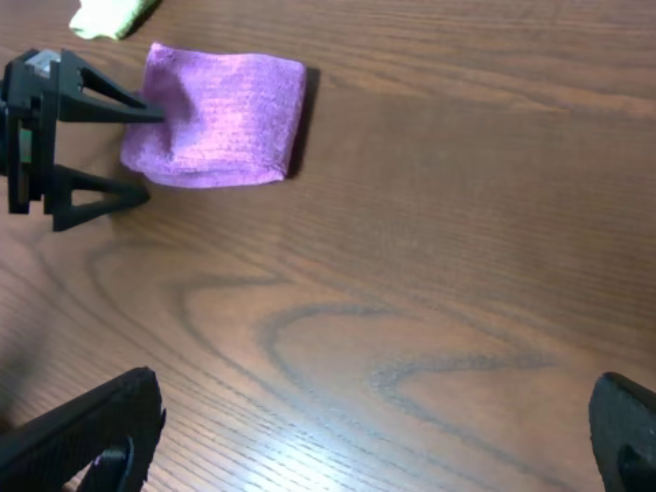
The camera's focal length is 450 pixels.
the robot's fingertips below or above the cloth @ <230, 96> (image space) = below
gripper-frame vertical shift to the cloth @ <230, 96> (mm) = up by 30
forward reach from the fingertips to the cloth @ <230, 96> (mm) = 320
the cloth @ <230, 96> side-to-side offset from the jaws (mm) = left by 121
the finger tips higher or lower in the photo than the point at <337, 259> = lower
